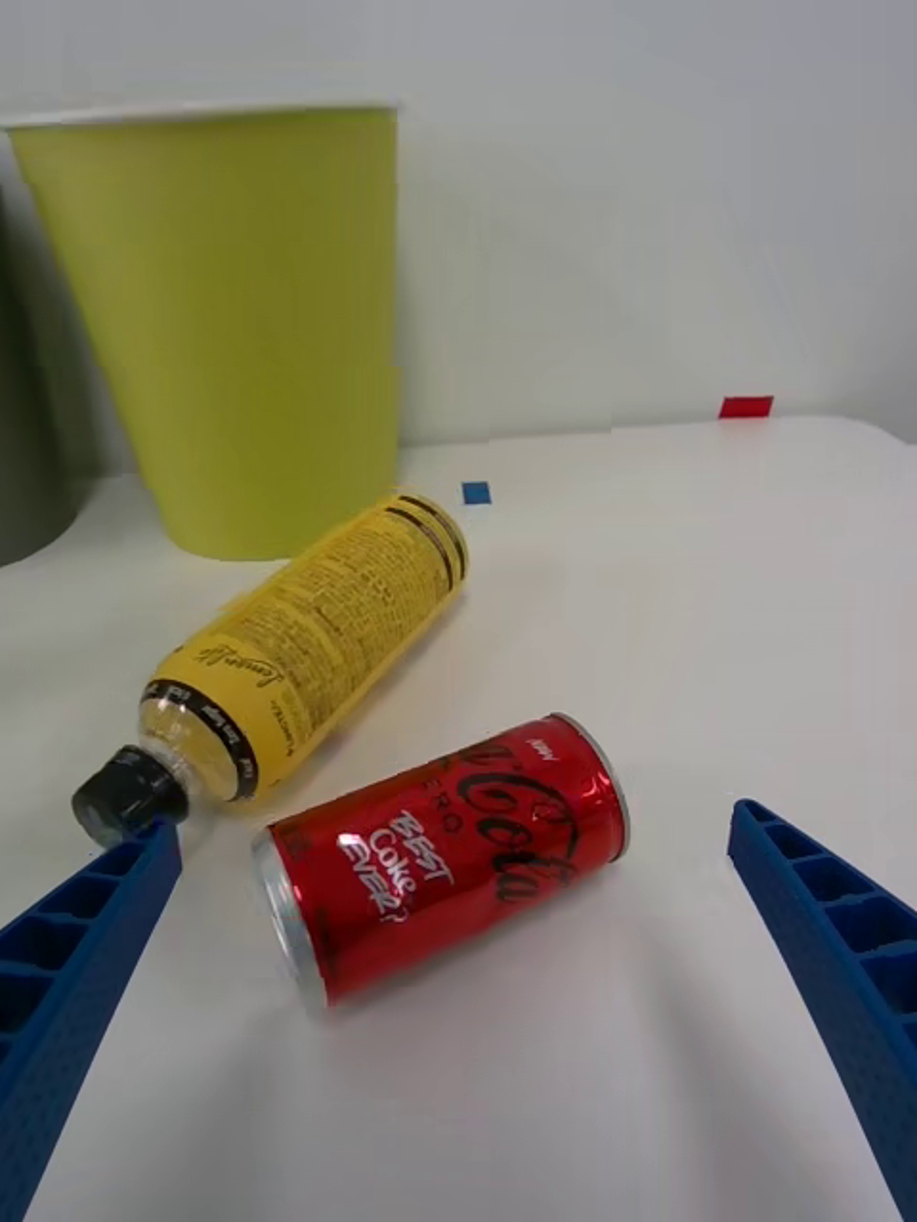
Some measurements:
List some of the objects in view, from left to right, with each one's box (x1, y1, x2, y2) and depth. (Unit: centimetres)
1. yellow-green bin: [10, 107, 397, 559], 35.8 cm
2. yellow bottle: [73, 493, 468, 844], 25.2 cm
3. red soda can: [254, 714, 629, 1004], 19.8 cm

